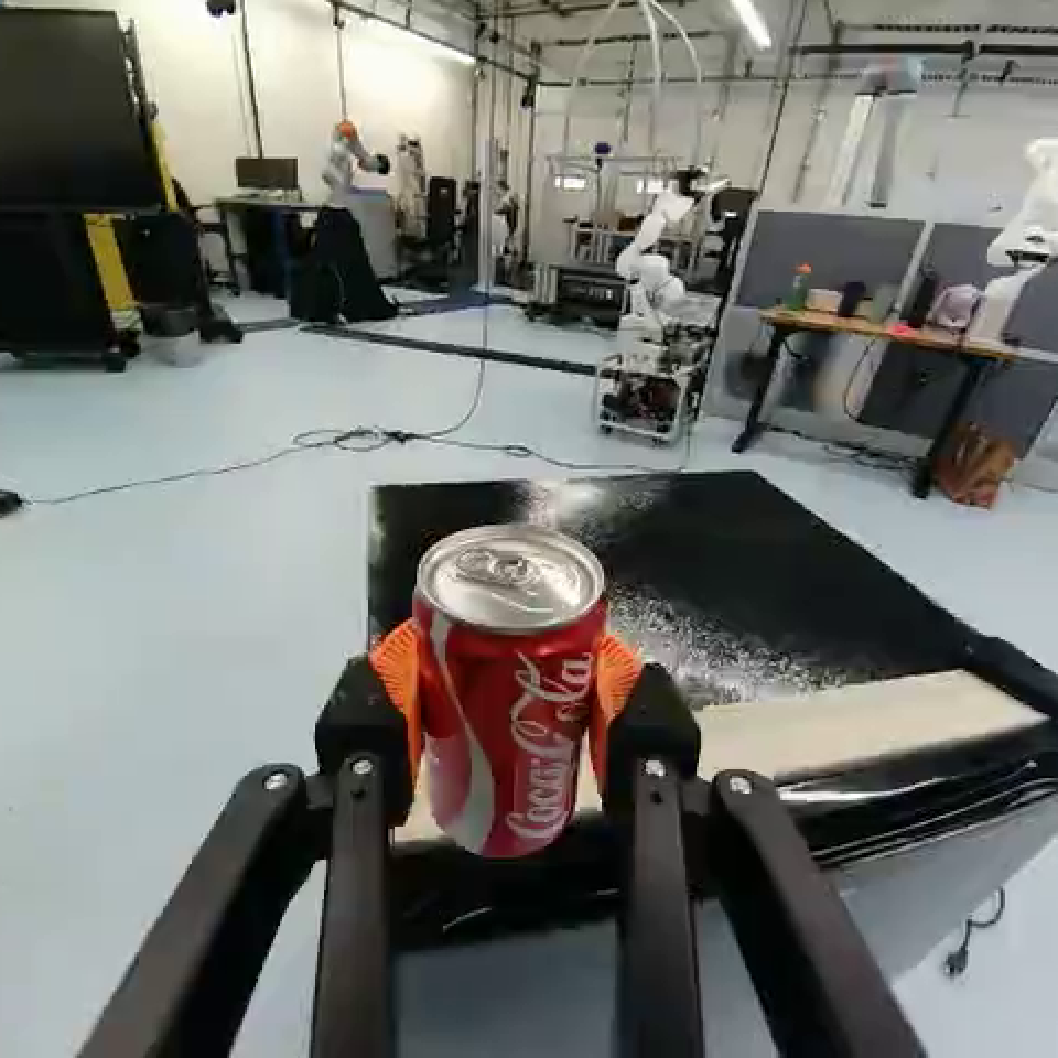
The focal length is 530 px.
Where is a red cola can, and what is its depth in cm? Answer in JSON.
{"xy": [508, 596], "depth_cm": 15.1}
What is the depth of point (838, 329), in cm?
251.8
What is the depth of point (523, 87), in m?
6.84
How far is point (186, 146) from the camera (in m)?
5.23
